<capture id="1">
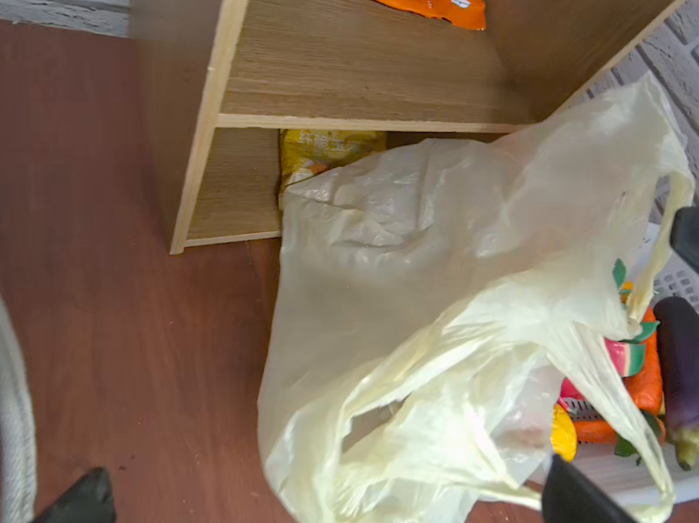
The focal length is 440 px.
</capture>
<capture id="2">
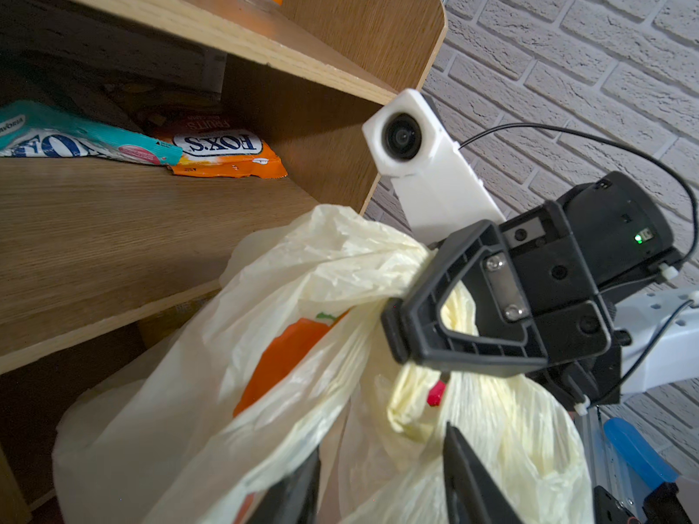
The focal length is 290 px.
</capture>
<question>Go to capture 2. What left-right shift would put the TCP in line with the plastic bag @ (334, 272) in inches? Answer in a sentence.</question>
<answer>The left/right gap between the gripper fingers and the plastic bag @ (334, 272) measures 0.6 inches left.</answer>
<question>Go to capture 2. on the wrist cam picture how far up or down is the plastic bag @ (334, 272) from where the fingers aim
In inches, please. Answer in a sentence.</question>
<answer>The TCP, moving up or down in the tool frame to center on the plastic bag @ (334, 272), needs to go 1.7 inches up.</answer>
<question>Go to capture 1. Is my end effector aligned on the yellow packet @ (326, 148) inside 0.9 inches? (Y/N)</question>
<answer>N</answer>
